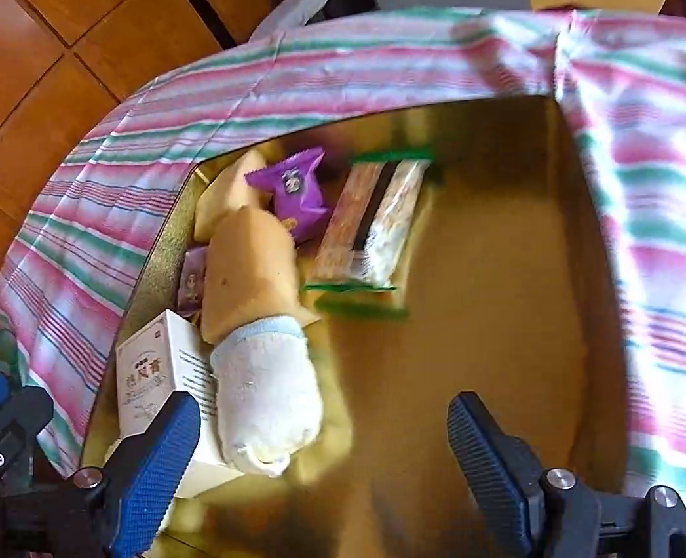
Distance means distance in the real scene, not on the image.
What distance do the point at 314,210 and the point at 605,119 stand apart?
0.761ft

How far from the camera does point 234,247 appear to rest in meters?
0.23

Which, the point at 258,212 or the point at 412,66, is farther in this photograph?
the point at 412,66

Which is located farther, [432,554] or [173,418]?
[432,554]

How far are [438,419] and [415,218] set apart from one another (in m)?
0.13

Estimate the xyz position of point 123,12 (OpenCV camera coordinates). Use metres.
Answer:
(-0.544, -0.682, 0.739)

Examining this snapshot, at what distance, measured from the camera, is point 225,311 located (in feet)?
0.70

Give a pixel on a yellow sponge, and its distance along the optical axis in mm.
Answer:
[250, 273], 214 mm

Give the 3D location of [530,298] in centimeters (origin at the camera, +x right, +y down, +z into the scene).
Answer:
(10.1, 1.0, 20.1)

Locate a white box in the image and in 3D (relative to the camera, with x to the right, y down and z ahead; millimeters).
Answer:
(155, 372), at (-103, 52, 201)

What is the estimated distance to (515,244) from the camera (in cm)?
21.9

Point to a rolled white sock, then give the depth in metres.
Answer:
(266, 398), 0.177 metres

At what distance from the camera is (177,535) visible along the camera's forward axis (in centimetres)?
20.2

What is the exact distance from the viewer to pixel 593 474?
0.14 meters

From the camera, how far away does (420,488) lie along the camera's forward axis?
175 mm

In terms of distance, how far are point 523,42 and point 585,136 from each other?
14.3 cm

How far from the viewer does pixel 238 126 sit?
408 millimetres

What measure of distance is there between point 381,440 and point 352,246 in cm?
10.9

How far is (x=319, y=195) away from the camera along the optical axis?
0.888 feet

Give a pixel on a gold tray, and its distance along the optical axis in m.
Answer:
[496,352], 0.195 m

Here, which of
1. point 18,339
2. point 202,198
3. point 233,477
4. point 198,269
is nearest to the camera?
point 233,477
